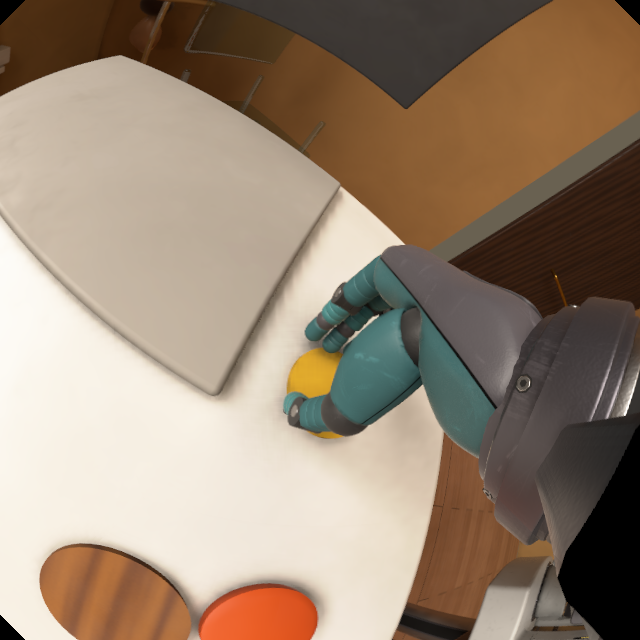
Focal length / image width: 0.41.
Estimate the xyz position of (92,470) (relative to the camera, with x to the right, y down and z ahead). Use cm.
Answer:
(-11.7, 7.7, 8.2)

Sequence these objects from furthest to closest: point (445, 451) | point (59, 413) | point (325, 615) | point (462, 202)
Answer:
point (445, 451) > point (462, 202) > point (325, 615) > point (59, 413)

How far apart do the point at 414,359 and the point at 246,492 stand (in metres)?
0.12

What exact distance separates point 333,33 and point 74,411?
40.0cm

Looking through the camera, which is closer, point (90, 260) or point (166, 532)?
point (166, 532)

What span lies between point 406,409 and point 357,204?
0.27m

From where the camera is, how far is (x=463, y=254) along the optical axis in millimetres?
1386

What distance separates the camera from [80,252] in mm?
107

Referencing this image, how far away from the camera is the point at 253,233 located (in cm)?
19.2

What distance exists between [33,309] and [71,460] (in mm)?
88

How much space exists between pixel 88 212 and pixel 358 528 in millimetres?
296

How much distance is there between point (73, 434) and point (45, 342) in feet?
0.17

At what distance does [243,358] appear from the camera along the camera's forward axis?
0.16 m

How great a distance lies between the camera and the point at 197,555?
3.63 inches

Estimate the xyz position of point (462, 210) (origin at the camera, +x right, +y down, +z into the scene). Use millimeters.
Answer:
(783, -601, 1208)

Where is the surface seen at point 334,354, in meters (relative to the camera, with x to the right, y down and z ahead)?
(0.011, 0.027, 0.201)

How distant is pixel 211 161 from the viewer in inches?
7.71

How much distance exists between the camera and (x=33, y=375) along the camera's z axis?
0.08 metres

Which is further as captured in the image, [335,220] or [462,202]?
[462,202]

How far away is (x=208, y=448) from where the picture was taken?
12.7cm

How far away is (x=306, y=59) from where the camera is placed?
814 mm

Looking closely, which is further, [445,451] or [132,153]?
[445,451]

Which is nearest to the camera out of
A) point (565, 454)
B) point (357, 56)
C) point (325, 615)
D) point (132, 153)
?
point (565, 454)
